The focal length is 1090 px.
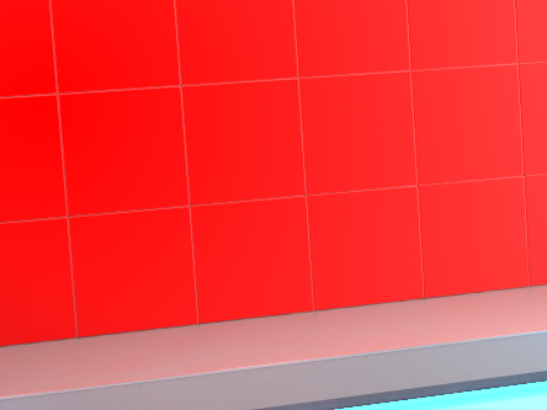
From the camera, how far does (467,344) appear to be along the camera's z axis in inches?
158

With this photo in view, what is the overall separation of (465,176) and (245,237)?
3.31ft

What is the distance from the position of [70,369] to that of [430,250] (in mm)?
1683

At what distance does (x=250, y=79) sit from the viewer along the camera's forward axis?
14.9 ft

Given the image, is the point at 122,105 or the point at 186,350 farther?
the point at 122,105

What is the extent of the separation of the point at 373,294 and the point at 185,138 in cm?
107

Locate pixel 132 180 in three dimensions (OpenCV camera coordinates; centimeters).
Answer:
(-58, -10, 449)

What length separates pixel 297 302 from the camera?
468cm

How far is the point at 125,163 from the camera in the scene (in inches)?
176

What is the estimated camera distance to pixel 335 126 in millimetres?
4648

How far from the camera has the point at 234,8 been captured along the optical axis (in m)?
4.51

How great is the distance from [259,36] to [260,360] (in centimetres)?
140

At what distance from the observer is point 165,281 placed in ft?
15.0

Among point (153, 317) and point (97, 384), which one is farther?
point (153, 317)

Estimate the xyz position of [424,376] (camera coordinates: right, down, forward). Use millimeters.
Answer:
(547, 619, 3977)

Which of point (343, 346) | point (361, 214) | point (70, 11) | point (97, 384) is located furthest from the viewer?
point (361, 214)

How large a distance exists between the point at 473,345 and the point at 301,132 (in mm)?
1195

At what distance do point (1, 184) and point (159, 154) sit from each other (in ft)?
2.10

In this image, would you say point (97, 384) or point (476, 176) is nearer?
point (97, 384)

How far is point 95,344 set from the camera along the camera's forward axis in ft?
14.3

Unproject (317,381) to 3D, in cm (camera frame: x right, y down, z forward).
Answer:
(16, 62, 389)

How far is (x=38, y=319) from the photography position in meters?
4.46

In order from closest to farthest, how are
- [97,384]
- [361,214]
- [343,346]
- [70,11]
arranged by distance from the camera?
[97,384] < [343,346] < [70,11] < [361,214]
